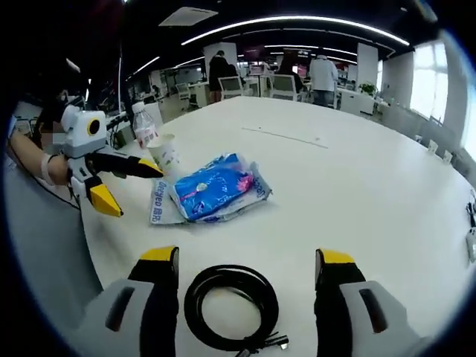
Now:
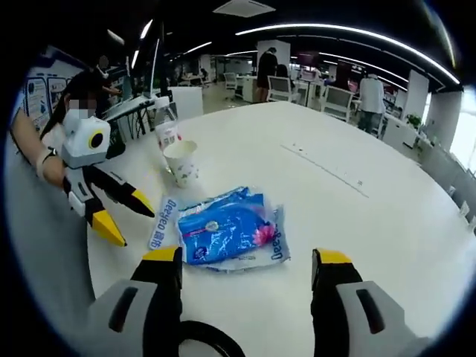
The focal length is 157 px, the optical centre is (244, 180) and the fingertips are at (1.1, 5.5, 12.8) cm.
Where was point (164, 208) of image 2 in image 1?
[157, 188]
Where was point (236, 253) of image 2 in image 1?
[227, 201]
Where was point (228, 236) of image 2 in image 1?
[217, 190]
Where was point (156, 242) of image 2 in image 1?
[156, 217]
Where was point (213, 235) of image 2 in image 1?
[205, 192]
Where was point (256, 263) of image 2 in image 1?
[246, 203]
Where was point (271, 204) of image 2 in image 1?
[245, 160]
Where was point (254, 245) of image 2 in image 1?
[240, 192]
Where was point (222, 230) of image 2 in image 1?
[210, 187]
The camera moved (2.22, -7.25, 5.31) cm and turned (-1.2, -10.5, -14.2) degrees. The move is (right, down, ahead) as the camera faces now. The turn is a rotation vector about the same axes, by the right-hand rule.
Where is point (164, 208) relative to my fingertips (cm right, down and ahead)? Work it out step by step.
In image 1: (157, 188)
Lens distortion: too large to triangulate
Estimated depth: about 23.9 cm
Right of the camera: about -13.6 cm
Down from the camera: about 4.8 cm
From the fingertips = (right, down, depth) - fingertips = (-13.6, 4.8, 23.9) - (1.1, 5.5, 12.8) = (-14.7, -0.7, 11.1) cm
If I closed now, would that point be between the fingertips? no
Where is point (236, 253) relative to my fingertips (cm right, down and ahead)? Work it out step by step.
In image 1: (227, 201)
Lens distortion: too large to triangulate
Estimated depth: about 19.5 cm
Right of the camera: about -1.1 cm
Down from the camera: about 9.8 cm
From the fingertips = (right, down, depth) - fingertips = (-1.1, 9.8, 19.5) - (1.1, 5.5, 12.8) = (-2.2, 4.3, 6.7) cm
If I closed now, would that point be between the fingertips? no
